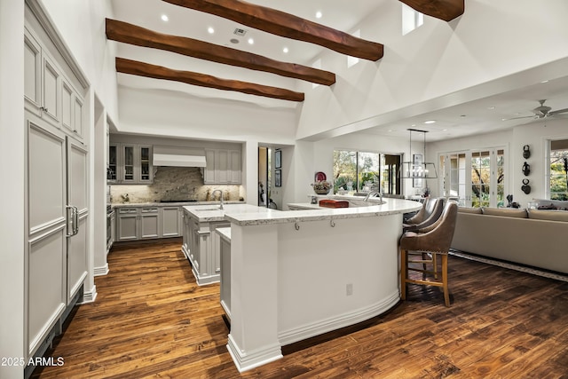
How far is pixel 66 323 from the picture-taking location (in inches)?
102

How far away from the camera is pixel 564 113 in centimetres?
494

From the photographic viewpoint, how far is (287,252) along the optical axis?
87.3 inches

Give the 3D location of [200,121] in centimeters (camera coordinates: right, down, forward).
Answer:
(-190, -155, 637)

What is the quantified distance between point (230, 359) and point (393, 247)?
76.5 inches

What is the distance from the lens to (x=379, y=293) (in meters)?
2.78

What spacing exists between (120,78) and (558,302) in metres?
7.50

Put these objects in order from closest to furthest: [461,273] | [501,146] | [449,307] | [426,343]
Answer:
[426,343] → [449,307] → [461,273] → [501,146]

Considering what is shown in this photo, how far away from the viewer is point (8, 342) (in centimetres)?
138

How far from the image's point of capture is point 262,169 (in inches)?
426

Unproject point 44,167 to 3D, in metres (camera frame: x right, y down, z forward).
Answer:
(-1.63, -0.15, 1.92)

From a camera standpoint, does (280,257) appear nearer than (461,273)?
Yes

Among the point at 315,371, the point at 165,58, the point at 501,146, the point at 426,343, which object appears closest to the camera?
the point at 315,371

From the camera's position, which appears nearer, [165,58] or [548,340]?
[548,340]

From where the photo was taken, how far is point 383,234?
9.32ft

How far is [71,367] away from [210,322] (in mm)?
1043

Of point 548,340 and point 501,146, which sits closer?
point 548,340

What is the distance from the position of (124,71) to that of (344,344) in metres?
5.41

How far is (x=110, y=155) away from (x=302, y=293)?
5.69 meters

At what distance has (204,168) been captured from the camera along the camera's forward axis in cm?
701

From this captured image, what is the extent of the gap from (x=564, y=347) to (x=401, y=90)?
10.7 feet

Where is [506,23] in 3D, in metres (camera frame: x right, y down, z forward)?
(2.24, -1.68, 2.84)

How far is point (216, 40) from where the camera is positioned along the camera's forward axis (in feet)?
17.7
